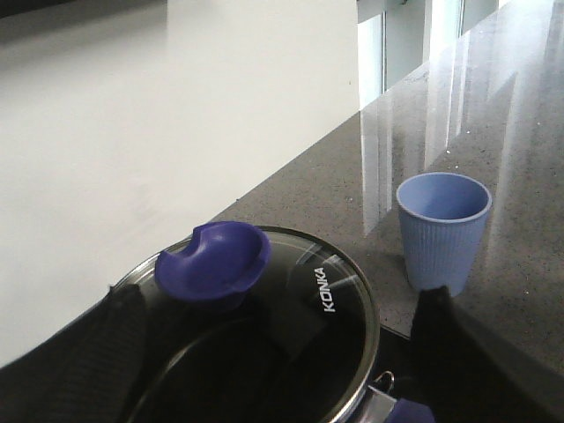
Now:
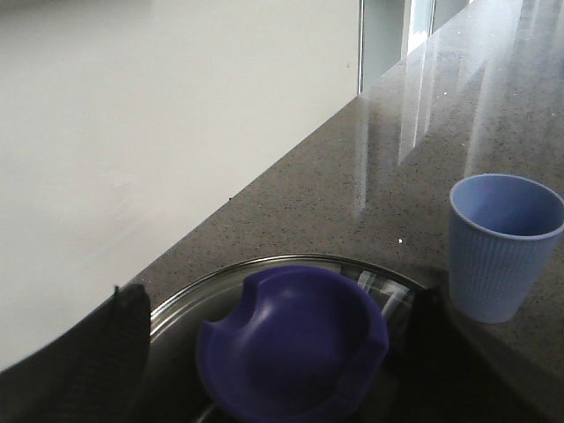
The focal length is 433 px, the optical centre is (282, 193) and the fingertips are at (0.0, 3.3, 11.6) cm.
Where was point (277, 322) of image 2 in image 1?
[209, 254]
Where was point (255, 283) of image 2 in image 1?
[200, 231]
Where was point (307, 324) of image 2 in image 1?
[227, 254]
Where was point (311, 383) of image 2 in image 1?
[220, 283]
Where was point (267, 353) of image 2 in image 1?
[199, 269]
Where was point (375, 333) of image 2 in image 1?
[262, 255]
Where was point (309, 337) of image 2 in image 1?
[226, 261]
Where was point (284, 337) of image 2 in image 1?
[211, 261]
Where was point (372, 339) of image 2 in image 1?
[259, 258]
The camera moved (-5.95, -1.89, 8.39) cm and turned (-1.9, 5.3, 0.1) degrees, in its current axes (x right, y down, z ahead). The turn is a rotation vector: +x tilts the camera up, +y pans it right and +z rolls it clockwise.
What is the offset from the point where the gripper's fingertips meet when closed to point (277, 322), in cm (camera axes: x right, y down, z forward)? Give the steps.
Match in image 1: (209, 254)
Lens distortion: small
With the camera's turn undone = (209, 254) rotated by (1.9, -5.3, -0.1) degrees = (168, 241)
Shift in x = 168 - 277 = -109 px
Pixels from centre = 168 - 282 = -114 px
Depth = (focal length * move right - pixels from centre * move ahead) / shift = (433 * (-5.95) - (-114) * 8.39) / (-109) = (-2576.35 - (-956.46)) / (-109) = -1619.89 / (-109) = 14.9 cm
Right of the camera = (x - centre x) * depth / focal length = (277 - 282) * 14.9 / 433 = -0.2 cm
Down from the camera = (y - centre y) * depth / focal length = (322 - 193) * 14.9 / 433 = 4.4 cm
Offset = (right, down, depth) - fingertips = (-0.2, 4.4, 14.9) - (0.0, 3.3, 11.6) = (-0.2, 1.1, 3.3) cm
Between the fingers? no
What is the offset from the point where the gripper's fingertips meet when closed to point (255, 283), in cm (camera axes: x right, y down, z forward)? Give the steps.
Match in image 1: (200, 231)
Lens distortion: small
With the camera's turn undone = (200, 231) rotated by (1.9, -5.3, -0.1) degrees = (158, 217)
Shift in x = 158 - 255 = -97 px
Pixels from centre = 158 - 282 = -124 px
Depth = (focal length * move right - pixels from centre * move ahead) / shift = (433 * (-5.95) - (-124) * 8.39) / (-97) = (-2576.35 - (-1040.36)) / (-97) = -1535.99 / (-97) = 15.8 cm
Right of the camera = (x - centre x) * depth / focal length = (255 - 282) * 15.8 / 433 = -1.0 cm
Down from the camera = (y - centre y) * depth / focal length = (283 - 193) * 15.8 / 433 = 3.3 cm
Offset = (right, down, depth) - fingertips = (-1.0, 3.3, 15.8) - (0.0, 3.3, 11.6) = (-1.0, 0.0, 4.2) cm
Between the fingers? no
